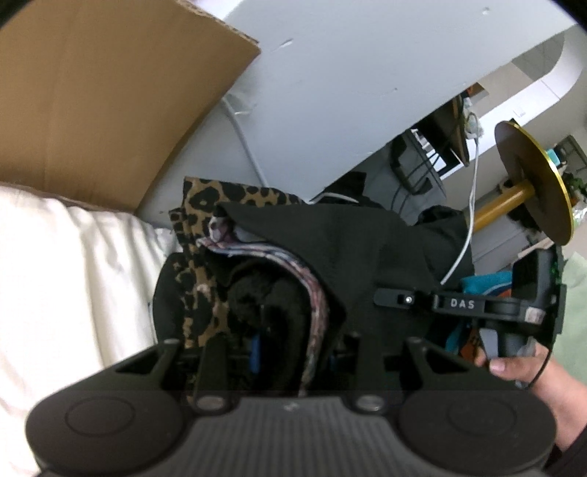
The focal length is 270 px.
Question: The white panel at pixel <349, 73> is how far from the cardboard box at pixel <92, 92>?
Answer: 0.219 m

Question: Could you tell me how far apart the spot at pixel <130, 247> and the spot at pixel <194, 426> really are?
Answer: 0.193 m

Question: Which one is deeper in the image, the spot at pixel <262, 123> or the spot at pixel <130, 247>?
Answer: The spot at pixel <262, 123>

